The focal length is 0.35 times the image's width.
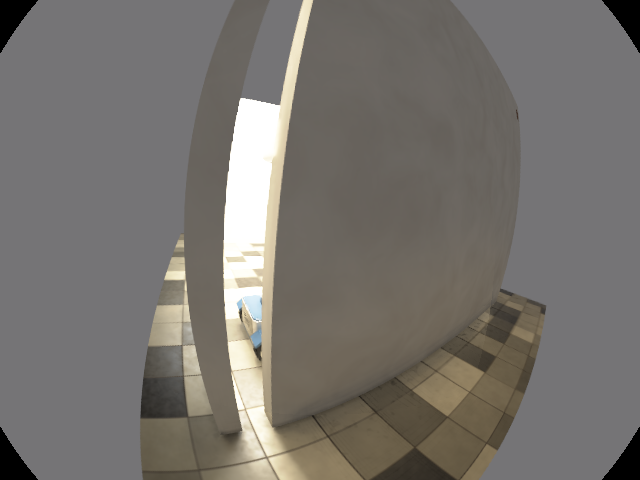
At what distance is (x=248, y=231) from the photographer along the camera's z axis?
13.173 ft

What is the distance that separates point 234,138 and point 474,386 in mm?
4466

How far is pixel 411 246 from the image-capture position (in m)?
0.857

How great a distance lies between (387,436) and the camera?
0.693 meters

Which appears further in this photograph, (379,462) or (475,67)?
(475,67)

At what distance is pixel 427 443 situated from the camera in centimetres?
62.0

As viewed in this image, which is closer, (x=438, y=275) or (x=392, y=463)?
(x=392, y=463)

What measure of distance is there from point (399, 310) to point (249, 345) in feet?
3.147

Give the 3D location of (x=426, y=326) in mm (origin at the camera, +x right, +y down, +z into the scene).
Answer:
(619, 503, 1129)

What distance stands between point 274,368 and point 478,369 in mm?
1409

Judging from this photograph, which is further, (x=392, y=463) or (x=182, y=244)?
(x=182, y=244)

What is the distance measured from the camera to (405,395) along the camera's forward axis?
95.2 cm

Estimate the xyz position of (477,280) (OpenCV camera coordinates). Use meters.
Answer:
(1.286, 0.331, 1.487)

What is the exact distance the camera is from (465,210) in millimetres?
1085

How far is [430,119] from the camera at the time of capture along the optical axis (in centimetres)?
77.7

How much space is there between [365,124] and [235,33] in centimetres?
47.3

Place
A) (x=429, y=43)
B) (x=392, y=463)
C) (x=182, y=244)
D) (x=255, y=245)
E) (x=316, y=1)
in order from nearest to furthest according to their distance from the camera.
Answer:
(x=316, y=1), (x=392, y=463), (x=429, y=43), (x=182, y=244), (x=255, y=245)

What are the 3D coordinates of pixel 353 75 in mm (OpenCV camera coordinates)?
(104, -510, 556)

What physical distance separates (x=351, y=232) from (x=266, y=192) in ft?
11.905

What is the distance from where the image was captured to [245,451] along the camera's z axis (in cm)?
56.2

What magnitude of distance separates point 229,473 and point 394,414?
798mm

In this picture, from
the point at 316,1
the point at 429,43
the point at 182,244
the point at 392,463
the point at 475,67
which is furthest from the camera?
the point at 182,244

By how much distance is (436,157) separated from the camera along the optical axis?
840mm
